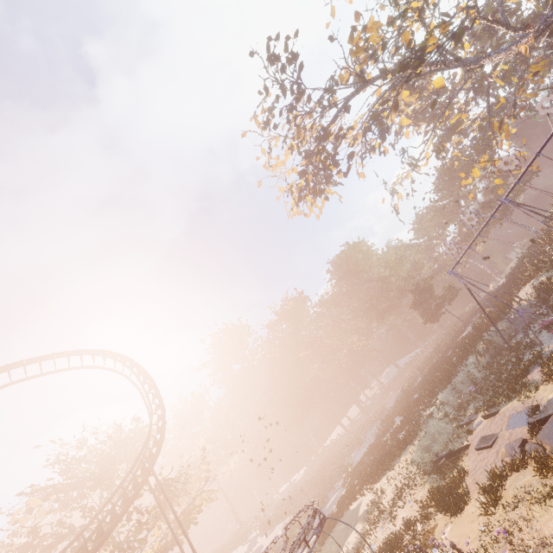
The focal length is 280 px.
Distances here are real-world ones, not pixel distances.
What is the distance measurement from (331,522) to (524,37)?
121 ft

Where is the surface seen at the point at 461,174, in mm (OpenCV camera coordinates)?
(17512, -9593, 26125)

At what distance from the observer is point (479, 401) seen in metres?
17.8

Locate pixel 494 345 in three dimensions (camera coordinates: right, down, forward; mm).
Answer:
(18013, 5671, 22828)

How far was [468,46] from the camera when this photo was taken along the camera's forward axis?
2553cm

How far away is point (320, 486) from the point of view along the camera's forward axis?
39656 millimetres

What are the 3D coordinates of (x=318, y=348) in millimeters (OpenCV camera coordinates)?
(10088, 17369, 66562)

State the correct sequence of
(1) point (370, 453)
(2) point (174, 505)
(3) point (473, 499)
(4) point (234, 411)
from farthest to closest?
1. (4) point (234, 411)
2. (1) point (370, 453)
3. (2) point (174, 505)
4. (3) point (473, 499)

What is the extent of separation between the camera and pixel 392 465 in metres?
19.3

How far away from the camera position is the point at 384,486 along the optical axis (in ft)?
56.3

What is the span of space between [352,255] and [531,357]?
4734 cm

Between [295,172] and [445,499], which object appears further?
[295,172]

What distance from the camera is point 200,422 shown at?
202 feet

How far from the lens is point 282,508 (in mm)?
42188

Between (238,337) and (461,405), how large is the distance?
60.5 m

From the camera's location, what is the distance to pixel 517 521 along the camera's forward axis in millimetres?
7492

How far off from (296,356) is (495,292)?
39820 mm

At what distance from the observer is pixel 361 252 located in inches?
2462

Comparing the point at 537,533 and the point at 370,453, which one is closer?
the point at 537,533

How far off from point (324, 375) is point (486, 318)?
135 ft

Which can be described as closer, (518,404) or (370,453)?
(518,404)

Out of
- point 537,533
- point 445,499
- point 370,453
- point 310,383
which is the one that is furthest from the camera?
point 310,383

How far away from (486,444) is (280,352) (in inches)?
2363
